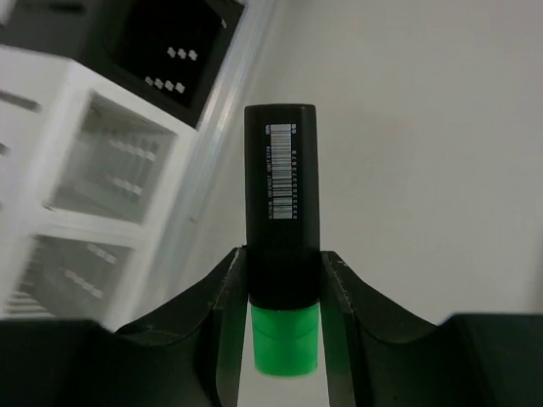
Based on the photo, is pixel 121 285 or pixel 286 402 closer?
pixel 121 285

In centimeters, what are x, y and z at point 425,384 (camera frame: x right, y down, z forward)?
(1.6, 1.9, 4.0)

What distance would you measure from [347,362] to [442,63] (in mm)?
480

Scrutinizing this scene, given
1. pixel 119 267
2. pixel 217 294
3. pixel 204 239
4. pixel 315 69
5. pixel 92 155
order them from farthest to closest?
pixel 204 239, pixel 315 69, pixel 92 155, pixel 119 267, pixel 217 294

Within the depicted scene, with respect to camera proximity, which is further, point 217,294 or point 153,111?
point 153,111

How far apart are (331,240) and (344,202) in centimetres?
5.2

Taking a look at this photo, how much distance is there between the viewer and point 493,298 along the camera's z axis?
1.309 feet

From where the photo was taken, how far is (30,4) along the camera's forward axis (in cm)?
26.5

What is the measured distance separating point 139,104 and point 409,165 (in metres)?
0.328

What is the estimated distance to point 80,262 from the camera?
31.5 centimetres

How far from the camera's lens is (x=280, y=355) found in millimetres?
140

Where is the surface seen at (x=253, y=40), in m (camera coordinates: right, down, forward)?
(-0.026, -0.235, 0.553)

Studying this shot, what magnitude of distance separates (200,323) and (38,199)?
7.63 inches

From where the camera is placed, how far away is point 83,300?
0.304m

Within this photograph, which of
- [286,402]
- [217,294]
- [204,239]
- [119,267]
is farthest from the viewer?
[204,239]

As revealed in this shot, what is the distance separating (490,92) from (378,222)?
0.197 meters

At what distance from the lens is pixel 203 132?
0.519 meters

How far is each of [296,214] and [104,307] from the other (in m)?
0.224

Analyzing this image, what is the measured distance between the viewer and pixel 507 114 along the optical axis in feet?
1.370

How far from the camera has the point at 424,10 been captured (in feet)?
1.577

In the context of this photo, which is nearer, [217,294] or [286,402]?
[217,294]

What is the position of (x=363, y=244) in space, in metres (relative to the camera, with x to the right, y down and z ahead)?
(0.115, 0.051, 0.478)

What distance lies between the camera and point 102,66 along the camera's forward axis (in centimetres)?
23.1
